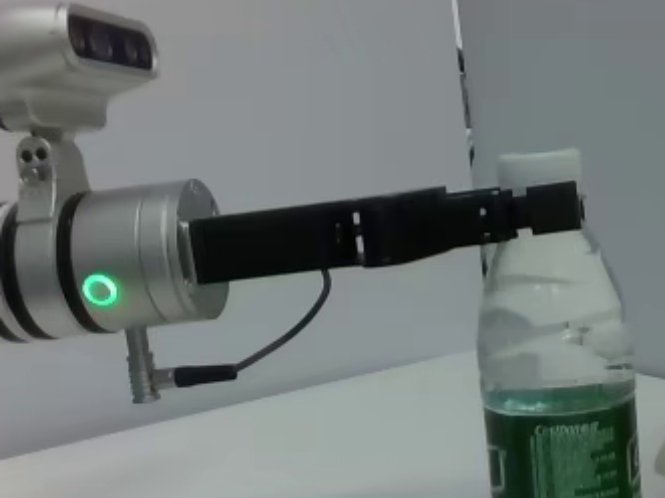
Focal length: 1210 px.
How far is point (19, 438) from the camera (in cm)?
86.5
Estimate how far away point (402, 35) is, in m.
0.96
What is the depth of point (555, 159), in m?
0.43
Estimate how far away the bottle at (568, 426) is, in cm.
44.1
